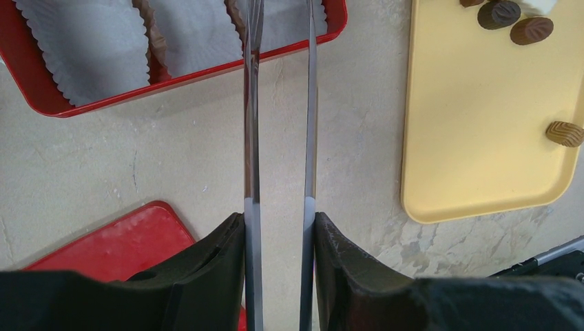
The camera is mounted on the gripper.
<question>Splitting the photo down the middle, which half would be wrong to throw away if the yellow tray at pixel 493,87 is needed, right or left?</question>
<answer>right</answer>
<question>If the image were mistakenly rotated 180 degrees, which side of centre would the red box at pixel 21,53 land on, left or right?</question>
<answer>right</answer>
